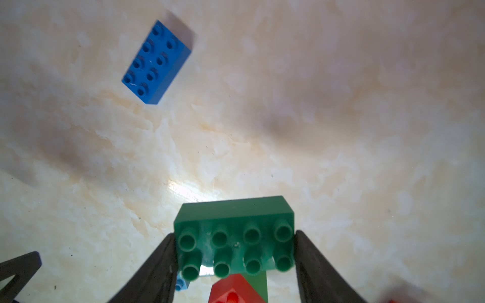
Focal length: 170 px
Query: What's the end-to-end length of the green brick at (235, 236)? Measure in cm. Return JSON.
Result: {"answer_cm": 5.6}
